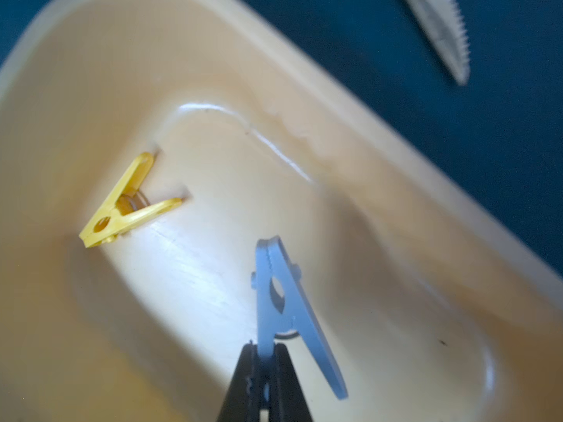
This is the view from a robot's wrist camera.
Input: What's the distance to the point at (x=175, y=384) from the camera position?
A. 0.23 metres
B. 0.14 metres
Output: B
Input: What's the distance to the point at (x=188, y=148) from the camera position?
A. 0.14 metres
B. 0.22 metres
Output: A
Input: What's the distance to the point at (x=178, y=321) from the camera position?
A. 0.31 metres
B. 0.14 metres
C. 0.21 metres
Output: B
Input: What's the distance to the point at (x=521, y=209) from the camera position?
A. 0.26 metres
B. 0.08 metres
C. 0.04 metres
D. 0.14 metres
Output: D
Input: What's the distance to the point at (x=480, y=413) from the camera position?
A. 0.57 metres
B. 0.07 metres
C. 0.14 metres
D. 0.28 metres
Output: C
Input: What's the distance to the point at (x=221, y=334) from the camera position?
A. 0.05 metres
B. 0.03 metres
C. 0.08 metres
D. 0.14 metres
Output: D
